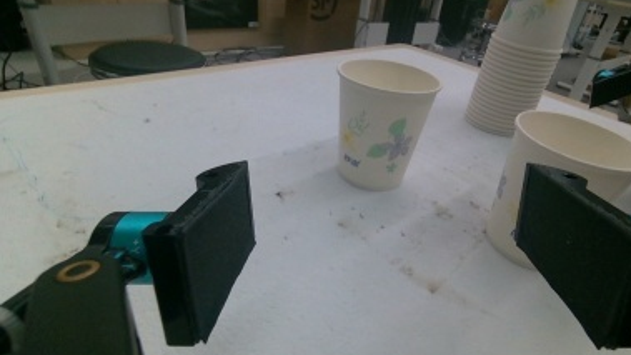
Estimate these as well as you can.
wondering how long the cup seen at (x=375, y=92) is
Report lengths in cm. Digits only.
9.8

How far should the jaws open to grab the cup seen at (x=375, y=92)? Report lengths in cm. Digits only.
5.8

